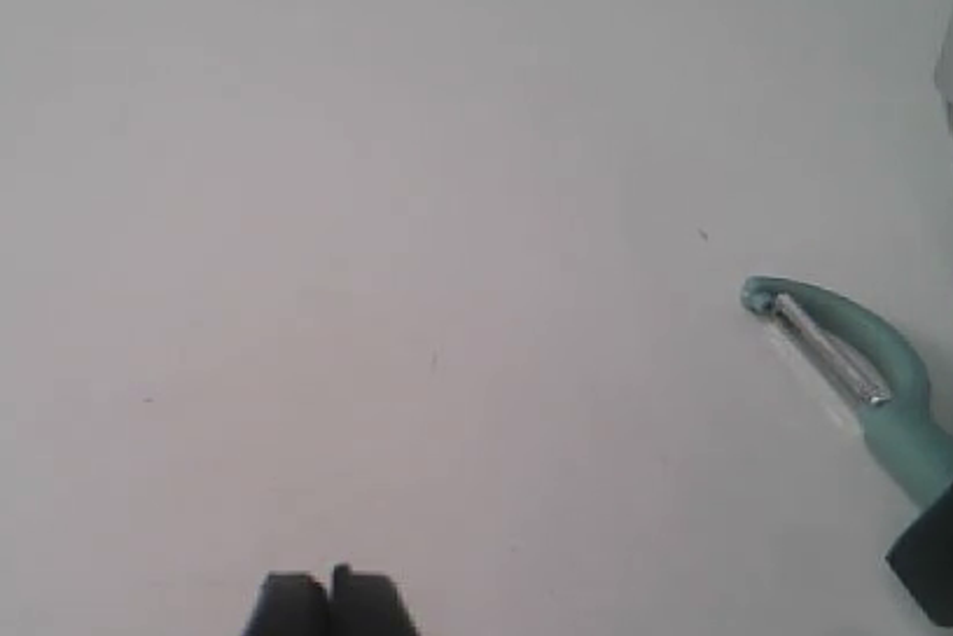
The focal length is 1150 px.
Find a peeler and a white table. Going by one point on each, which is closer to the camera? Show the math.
Peeler: at (916, 452), depth ≈ 31.5 cm
White table: at (38, 192), depth ≈ 40.6 cm
Comparison: 31.5 < 40.6
Closer to the camera: peeler
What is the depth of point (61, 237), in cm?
38.6
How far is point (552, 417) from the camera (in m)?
0.33
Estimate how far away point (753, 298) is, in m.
0.37
